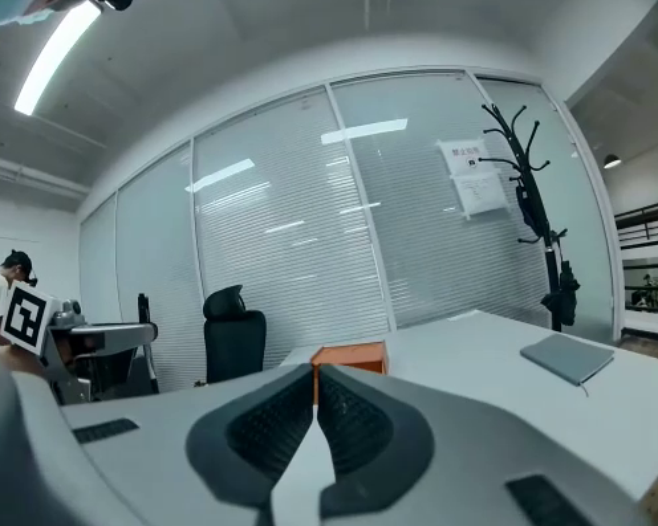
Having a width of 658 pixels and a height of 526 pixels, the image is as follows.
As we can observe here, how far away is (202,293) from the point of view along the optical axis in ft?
3.651

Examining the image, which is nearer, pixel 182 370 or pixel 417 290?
pixel 417 290

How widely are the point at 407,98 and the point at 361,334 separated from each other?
1507mm

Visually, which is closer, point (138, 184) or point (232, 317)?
point (232, 317)

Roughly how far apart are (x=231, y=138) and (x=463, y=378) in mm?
1743

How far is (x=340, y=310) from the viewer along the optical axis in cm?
104.1

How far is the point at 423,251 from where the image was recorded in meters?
1.019

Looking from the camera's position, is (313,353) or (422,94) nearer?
(313,353)

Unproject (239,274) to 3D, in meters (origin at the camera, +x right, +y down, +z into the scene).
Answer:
(-0.527, 0.072, 1.111)

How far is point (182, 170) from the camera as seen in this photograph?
1216 millimetres

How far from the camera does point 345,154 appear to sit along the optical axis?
1087 millimetres

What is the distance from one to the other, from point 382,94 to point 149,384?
2.554 m

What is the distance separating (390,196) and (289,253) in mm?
639

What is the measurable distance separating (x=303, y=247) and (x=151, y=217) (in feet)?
4.233

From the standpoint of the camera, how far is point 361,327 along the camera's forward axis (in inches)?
40.34

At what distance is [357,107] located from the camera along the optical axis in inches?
43.46

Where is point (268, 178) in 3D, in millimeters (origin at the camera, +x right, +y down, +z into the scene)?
(-362, -519, 1128)

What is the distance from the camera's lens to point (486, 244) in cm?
97.6

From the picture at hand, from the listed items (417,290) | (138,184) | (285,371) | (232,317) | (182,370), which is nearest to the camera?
(285,371)

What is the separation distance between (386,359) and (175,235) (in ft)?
4.861

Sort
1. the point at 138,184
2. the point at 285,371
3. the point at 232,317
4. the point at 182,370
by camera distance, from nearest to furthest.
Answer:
the point at 285,371 → the point at 232,317 → the point at 182,370 → the point at 138,184

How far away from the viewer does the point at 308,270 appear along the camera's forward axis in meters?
1.070

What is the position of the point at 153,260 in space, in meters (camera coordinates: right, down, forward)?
(-1.322, -0.019, 1.197)
